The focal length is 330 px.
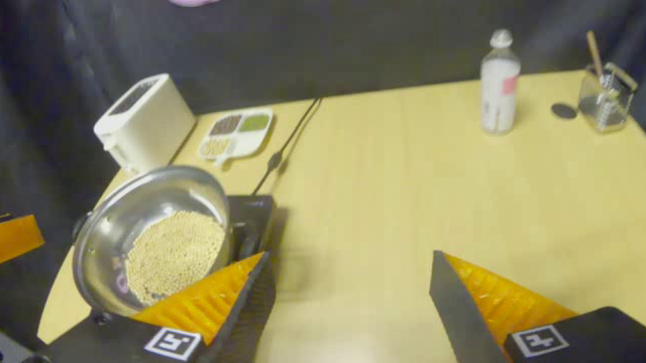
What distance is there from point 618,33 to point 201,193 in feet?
2.934

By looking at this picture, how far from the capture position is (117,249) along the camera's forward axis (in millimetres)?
414

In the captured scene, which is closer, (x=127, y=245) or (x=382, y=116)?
(x=127, y=245)

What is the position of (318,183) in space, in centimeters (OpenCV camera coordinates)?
(-0.7, 0.3, 51.1)

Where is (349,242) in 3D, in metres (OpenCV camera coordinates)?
(0.034, 0.092, 0.419)

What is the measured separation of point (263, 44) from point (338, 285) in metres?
0.521

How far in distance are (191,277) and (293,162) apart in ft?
0.933

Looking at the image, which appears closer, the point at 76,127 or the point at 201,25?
the point at 201,25

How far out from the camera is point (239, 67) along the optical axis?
0.646 metres

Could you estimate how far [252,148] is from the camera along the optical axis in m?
0.607

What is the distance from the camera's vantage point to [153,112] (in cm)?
62.8

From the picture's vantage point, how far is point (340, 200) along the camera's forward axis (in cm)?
47.7

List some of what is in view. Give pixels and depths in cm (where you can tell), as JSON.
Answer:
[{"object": "pot", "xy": [110, 232], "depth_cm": 41.7}, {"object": "clear bottle", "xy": [500, 83]}, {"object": "small glass jar", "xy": [605, 99]}]

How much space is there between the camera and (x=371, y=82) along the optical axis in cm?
63.9

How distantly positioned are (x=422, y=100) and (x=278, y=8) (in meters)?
0.352

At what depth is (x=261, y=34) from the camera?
57.0 cm

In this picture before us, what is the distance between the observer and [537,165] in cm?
41.4

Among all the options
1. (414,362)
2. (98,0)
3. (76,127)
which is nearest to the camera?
(414,362)
